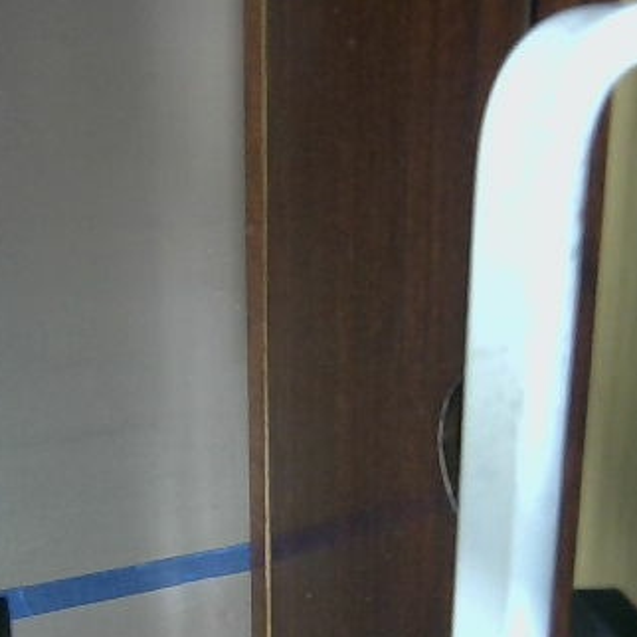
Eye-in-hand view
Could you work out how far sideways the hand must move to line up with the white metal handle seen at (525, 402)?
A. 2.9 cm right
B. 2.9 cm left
A
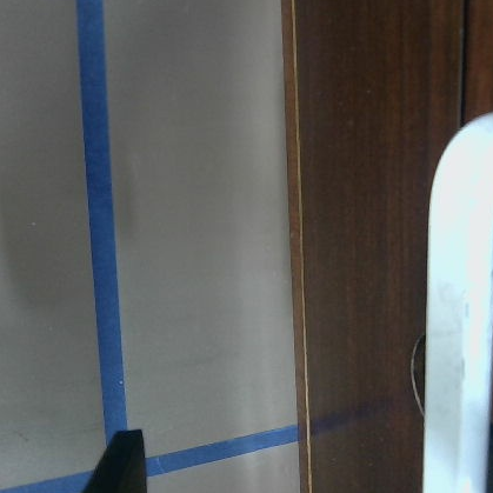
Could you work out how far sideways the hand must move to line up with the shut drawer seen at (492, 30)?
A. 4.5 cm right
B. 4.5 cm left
A
